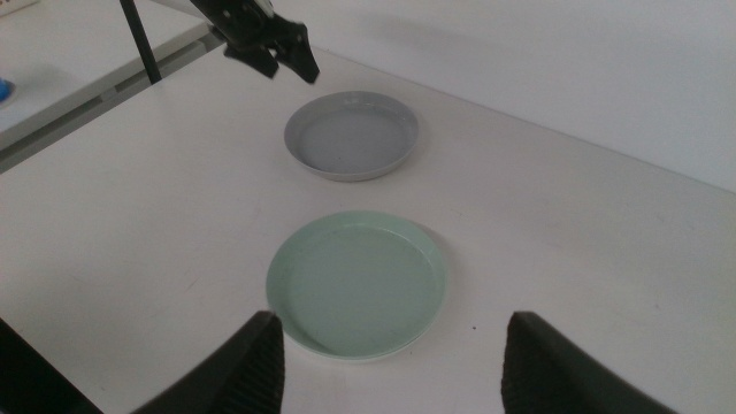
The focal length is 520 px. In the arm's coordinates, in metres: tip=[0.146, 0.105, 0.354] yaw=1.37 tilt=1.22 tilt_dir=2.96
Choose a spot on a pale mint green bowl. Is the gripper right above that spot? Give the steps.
Pale mint green bowl: at (358, 282)
Spot straight below the gripper: below the image
Gap right in the image ≈ -0.036 m
Gap up in the image ≈ 0.295 m
Image right, in the arm's axes = (cos(yaw), sin(yaw)) = (cos(1.37), sin(1.37)) = (0.199, 0.980)
Image up, in the arm's axes = (-sin(yaw), cos(yaw)) = (-0.980, 0.199)
Move = gap right × image right + gap up × image up = -0.036 × (0.199, 0.980) + 0.295 × (-0.980, 0.199) = (-0.296, 0.023) m
New position = tip + move = (0.146, 0.105) + (-0.296, 0.023) = (-0.150, 0.128) m
Distance to move = √((-0.296)² + 0.023²) = 0.297 m
Lined up (within 0.02 m)? 0.297 ≥ 0.02, so no
